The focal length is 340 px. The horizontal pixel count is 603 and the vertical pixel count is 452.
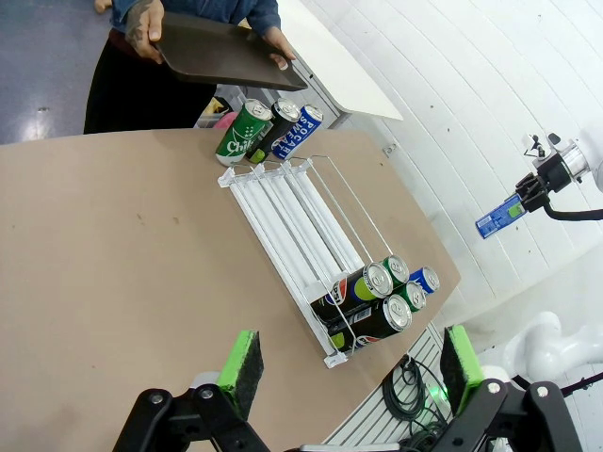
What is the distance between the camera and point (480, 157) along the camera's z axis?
5.707 ft

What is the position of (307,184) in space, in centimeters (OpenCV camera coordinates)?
(1.5, -10.0, 73.6)

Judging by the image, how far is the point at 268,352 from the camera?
0.48 m

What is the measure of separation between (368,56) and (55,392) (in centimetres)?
233.4

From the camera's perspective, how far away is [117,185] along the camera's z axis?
45.9 centimetres

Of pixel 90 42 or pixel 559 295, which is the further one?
pixel 90 42

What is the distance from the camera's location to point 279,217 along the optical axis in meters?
0.63

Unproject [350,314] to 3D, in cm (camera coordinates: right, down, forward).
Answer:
(7.6, 12.7, 50.4)

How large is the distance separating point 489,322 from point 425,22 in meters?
1.91

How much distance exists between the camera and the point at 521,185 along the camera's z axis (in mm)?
682

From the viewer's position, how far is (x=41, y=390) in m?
0.27

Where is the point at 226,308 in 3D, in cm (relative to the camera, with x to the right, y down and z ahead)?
(-10.7, 11.3, 47.8)

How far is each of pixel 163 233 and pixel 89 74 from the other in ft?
5.91

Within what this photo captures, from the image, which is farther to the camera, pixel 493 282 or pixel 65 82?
pixel 493 282

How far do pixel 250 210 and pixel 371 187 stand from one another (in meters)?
0.45

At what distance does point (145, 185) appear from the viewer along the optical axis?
1.611 feet

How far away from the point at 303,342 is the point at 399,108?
6.122 feet

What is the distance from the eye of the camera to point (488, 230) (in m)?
0.72

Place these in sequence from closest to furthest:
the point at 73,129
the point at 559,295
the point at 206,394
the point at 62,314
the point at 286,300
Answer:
the point at 206,394 < the point at 62,314 < the point at 286,300 < the point at 73,129 < the point at 559,295

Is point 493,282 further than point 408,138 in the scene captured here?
No

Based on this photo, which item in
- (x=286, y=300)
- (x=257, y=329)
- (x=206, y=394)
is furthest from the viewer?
(x=286, y=300)

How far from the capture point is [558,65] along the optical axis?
1.30 metres

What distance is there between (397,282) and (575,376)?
1.86m
